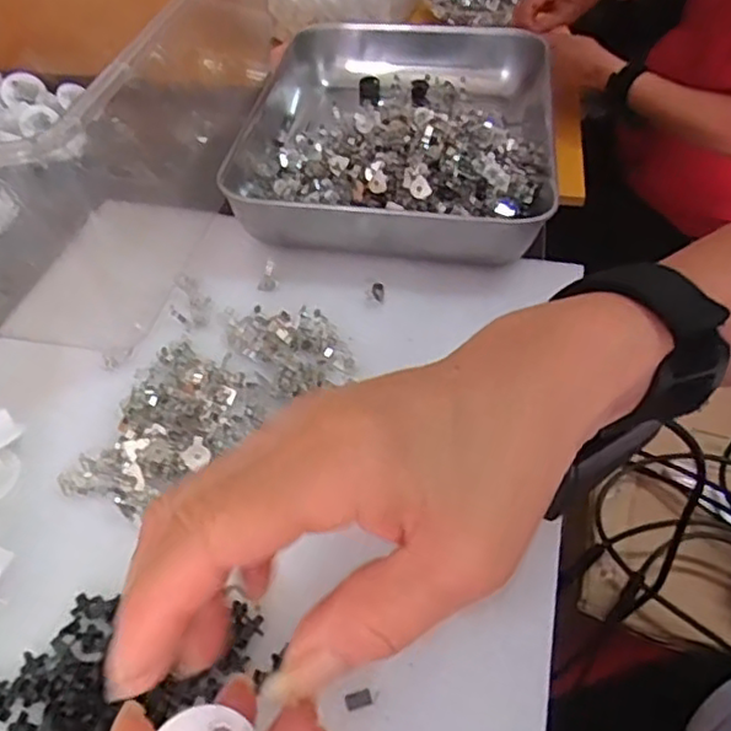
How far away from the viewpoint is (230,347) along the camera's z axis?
0.387 meters

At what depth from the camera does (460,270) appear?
42.2cm

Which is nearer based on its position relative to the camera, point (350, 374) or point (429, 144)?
point (350, 374)

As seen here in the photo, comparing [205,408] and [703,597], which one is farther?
[703,597]

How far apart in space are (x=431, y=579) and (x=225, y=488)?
0.056 meters

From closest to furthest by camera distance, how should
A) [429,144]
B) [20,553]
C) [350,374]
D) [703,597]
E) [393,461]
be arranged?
1. [393,461]
2. [20,553]
3. [350,374]
4. [429,144]
5. [703,597]

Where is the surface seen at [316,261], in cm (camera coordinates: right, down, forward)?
(-3.0, -6.4, 42.9)

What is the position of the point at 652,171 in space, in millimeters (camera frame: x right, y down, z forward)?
(384, -260, 940)

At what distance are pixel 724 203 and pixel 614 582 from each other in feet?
1.915

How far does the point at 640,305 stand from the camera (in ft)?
0.744

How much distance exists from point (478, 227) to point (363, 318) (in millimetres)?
81

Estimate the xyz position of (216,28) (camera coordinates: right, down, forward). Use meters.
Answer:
(-0.125, -0.282, 0.580)

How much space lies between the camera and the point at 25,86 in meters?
0.554

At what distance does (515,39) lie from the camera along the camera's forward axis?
0.548 meters

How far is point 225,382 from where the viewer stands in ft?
1.201

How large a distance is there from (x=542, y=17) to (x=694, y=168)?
0.302 metres

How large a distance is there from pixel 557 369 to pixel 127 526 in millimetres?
210

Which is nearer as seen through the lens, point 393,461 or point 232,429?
point 393,461

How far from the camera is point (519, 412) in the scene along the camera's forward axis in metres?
0.201

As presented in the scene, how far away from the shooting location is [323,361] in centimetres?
37.9

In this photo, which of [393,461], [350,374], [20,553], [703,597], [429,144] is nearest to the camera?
[393,461]

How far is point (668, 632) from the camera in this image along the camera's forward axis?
1.868 ft

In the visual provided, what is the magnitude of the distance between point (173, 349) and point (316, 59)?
0.309 metres
